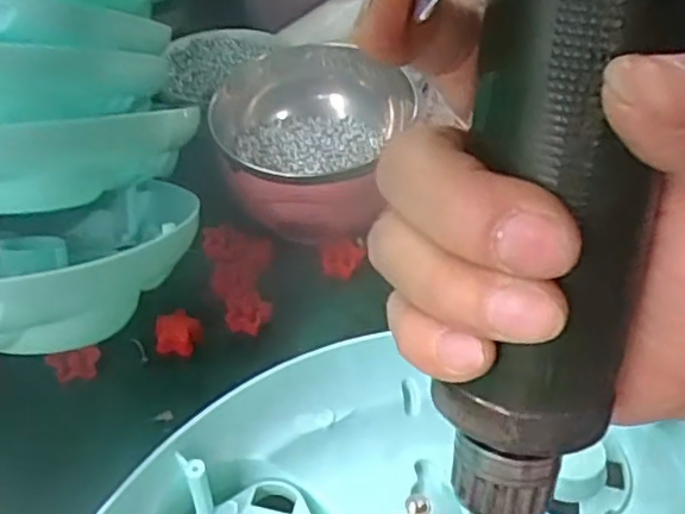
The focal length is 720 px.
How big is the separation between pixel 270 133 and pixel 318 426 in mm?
225

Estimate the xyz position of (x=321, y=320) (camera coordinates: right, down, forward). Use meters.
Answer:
(-0.012, 0.036, 0.410)

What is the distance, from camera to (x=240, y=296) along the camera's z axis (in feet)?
1.352

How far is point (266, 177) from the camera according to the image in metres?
0.397

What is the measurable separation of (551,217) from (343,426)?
0.186 metres

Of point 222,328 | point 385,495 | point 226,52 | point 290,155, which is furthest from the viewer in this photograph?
point 226,52

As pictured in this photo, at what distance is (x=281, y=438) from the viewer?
29.2 cm

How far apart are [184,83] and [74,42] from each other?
0.565 feet

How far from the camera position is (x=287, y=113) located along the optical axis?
0.474 meters

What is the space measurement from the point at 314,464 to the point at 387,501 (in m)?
0.032

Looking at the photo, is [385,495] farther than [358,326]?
No

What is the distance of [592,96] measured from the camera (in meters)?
0.133

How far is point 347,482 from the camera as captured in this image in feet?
0.958

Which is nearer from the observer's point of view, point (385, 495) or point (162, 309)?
point (385, 495)

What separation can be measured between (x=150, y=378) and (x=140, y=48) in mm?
177

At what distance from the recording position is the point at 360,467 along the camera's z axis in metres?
0.296

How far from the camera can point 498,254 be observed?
138 mm

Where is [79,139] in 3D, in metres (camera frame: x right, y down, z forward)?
(-0.111, -0.049, 0.302)

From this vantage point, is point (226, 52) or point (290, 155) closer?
point (290, 155)

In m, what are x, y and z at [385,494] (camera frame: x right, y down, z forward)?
(0.018, 0.096, 0.292)

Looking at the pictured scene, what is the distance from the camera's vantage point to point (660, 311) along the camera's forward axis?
0.164 meters

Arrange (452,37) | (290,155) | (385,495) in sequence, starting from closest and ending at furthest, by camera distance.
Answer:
(452,37)
(385,495)
(290,155)

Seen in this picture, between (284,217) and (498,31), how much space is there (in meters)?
0.271
